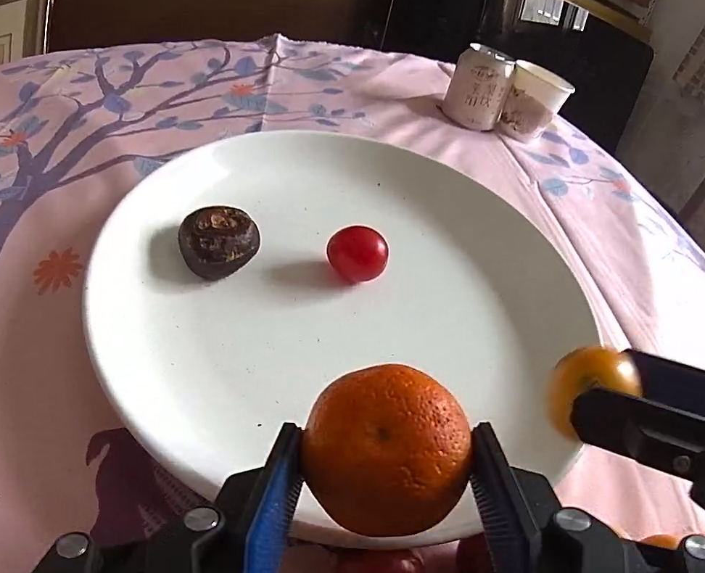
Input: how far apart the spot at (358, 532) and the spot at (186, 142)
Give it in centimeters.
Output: 31 cm
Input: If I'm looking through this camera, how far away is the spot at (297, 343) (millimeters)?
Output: 204 mm
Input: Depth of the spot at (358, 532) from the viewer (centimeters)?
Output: 10 cm
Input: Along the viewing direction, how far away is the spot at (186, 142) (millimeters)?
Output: 325 mm
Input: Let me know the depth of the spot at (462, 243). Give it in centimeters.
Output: 28 cm
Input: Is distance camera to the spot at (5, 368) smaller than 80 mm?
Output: no
